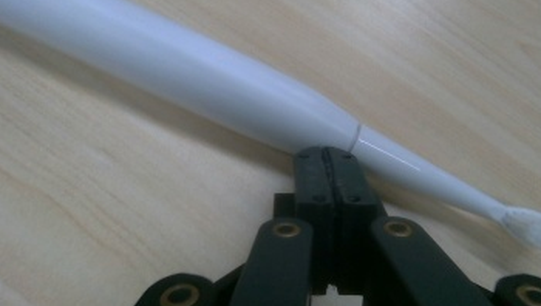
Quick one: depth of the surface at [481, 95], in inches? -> Approx. 6 in
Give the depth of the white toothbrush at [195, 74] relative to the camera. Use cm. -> Approx. 11 cm
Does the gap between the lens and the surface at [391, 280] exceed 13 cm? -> No
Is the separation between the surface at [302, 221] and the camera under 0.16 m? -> Yes
